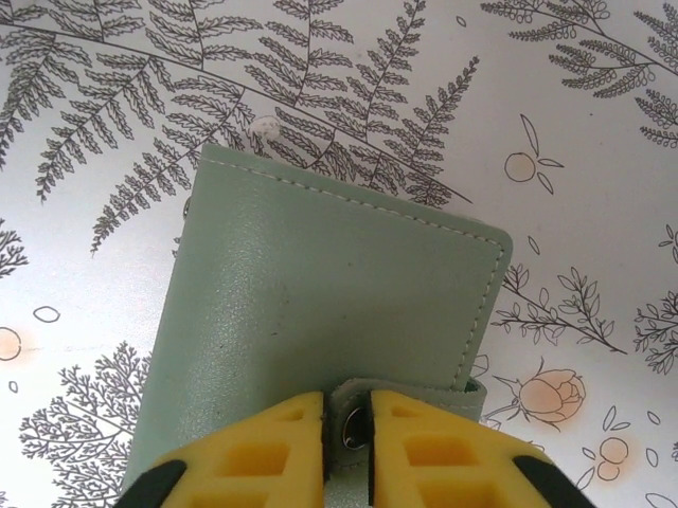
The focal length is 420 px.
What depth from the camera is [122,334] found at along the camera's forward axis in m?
0.11

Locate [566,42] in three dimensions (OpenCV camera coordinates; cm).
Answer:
(5.9, -5.6, 10.8)

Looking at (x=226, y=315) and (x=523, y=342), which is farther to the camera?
(x=523, y=342)

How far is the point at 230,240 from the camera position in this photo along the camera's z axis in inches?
3.53

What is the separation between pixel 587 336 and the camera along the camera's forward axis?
0.381ft

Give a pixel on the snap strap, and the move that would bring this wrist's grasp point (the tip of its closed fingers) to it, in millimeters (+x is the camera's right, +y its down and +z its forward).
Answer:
(359, 406), offset (3, -2, -3)

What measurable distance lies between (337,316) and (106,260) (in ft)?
0.21

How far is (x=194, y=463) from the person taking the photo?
6.2 cm

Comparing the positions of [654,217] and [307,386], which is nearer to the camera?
[307,386]

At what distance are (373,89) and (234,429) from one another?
0.09 meters

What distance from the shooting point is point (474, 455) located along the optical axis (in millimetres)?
64

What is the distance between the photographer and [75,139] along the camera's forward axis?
4.07 inches

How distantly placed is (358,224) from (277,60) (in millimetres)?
49

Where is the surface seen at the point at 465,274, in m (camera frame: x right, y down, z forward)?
(0.028, 0.005, 0.095)

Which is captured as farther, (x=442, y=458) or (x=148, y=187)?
(x=148, y=187)

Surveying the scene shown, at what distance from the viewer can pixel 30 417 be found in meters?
0.11

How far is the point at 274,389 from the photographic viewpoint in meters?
0.09

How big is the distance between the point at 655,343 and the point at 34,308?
0.561 feet
